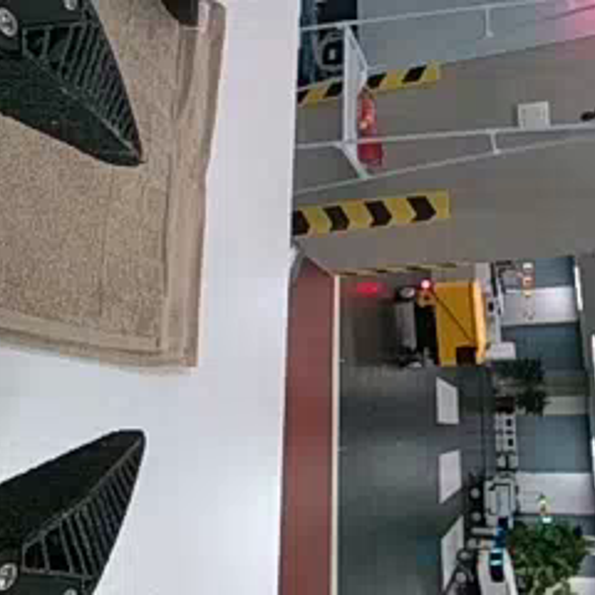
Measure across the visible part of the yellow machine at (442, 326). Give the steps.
Real size ≈ 70.6 cm
Edge pixels: (442, 283), (442, 365)
Size in pixels = 365 − 283 = 82 px
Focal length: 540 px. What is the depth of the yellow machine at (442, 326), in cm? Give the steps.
Depth = focal length × real size / size in pixels = 540 × 70.6 / 82 = 464.9 cm
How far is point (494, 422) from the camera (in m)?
13.279
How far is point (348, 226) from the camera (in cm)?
237.0
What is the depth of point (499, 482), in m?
8.860
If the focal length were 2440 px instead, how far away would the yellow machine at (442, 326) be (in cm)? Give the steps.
Depth = focal length × real size / size in pixels = 2440 × 70.6 / 82 = 2100.8 cm
